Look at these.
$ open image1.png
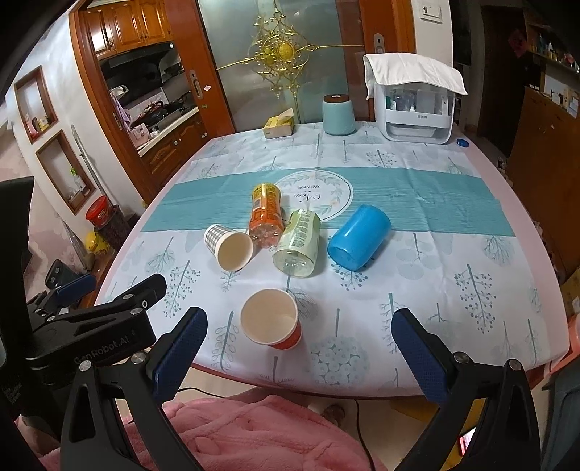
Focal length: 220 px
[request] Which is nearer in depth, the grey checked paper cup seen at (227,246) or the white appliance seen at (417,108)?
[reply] grey checked paper cup
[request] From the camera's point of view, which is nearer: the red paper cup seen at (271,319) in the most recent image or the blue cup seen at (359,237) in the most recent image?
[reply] red paper cup
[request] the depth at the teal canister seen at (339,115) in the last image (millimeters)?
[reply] 698
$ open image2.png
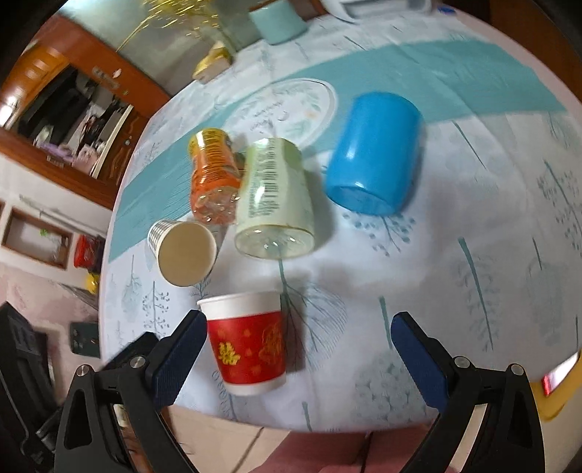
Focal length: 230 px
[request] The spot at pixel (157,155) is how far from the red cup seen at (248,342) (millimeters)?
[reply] 569
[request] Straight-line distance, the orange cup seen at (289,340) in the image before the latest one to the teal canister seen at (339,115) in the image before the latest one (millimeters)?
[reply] 756
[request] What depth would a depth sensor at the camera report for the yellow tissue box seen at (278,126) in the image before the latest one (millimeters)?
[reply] 801
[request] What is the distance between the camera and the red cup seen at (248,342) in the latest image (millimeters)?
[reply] 157
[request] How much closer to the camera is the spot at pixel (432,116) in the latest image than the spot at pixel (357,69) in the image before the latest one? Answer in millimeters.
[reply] 496
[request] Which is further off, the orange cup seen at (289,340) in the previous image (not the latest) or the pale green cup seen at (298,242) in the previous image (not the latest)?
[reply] pale green cup
